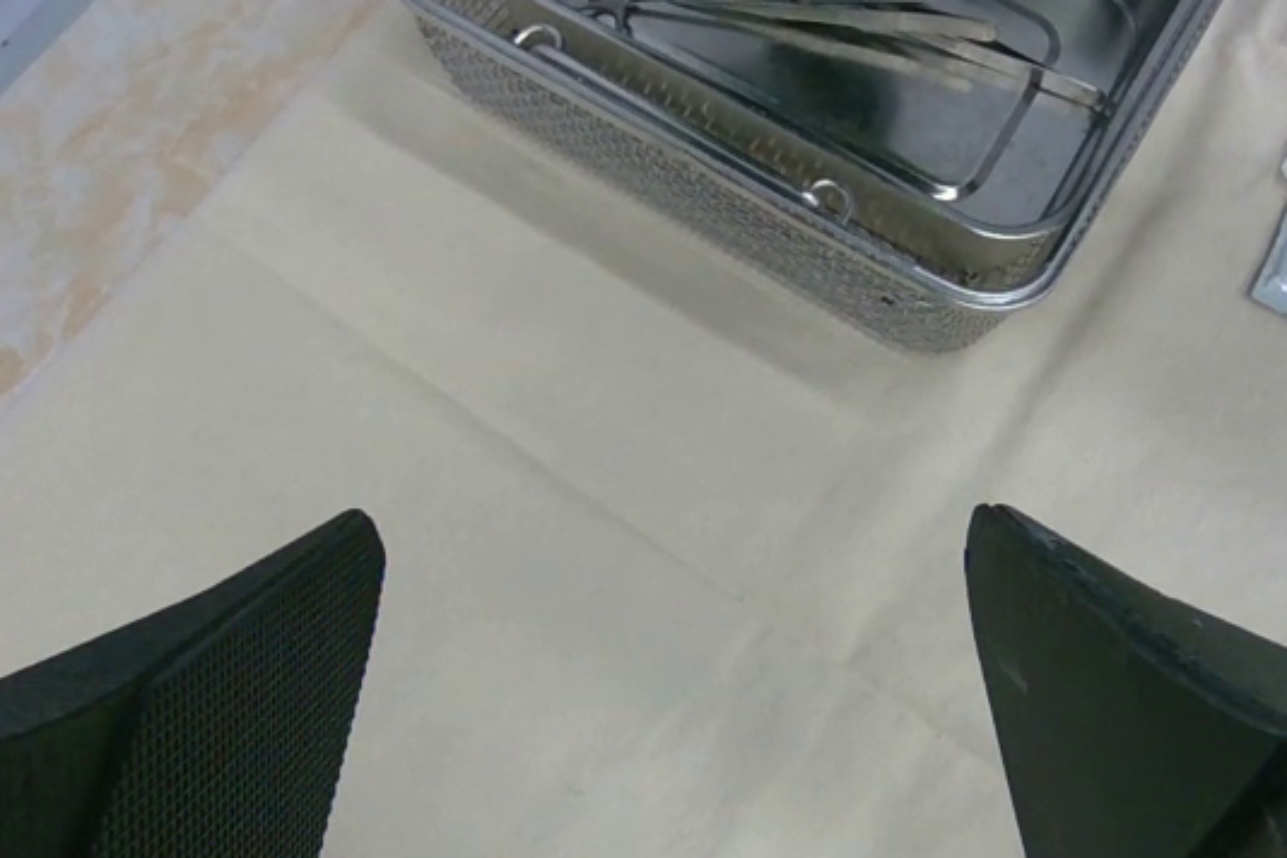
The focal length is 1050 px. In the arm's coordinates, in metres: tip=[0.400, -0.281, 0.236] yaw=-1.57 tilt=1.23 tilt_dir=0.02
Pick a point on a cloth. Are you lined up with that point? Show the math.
Cloth: at (673, 772)
Going straight down, the gripper lands at: (704, 677)
Error right in the image ≈ -0.011 m
Error up in the image ≈ -0.029 m
Image right, in the arm's axes = (cos(yaw), sin(yaw)) = (cos(-1.57), sin(-1.57)) = (0.001, -1.000)
Image up, in the arm's axes = (-sin(yaw), cos(yaw)) = (1.000, 0.001)
Move = error right · image right + error up · image up = -0.011 · (0.001, -1.000) + (-0.029) · (1.000, 0.001) = (-0.029, 0.011) m
Goal = tip + move = (0.400, -0.281) + (-0.029, 0.011) = (0.371, -0.270) m
Distance to move = √((-0.029)² + 0.011²) = 0.031 m
Lined up (within 0.02 m)? 0.031 ≥ 0.02, so no
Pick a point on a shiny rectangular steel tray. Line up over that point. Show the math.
Shiny rectangular steel tray: at (936, 242)
Going straight down, the gripper lands at: (704, 677)
Error right in the image ≈ 0.076 m
Error up in the image ≈ 0.130 m
Image right, in the arm's axes = (cos(yaw), sin(yaw)) = (cos(-1.57), sin(-1.57)) = (0.001, -1.000)
Image up, in the arm's axes = (-sin(yaw), cos(yaw)) = (1.000, 0.001)
Move = error right · image right + error up · image up = 0.076 · (0.001, -1.000) + 0.130 · (1.000, 0.001) = (0.130, -0.076) m
Goal = tip + move = (0.400, -0.281) + (0.130, -0.076) = (0.530, -0.357) m
Distance to move = √(0.130² + (-0.076)²) = 0.151 m
Already lined up (within 0.02 m)? 0.151 ≥ 0.02, so no
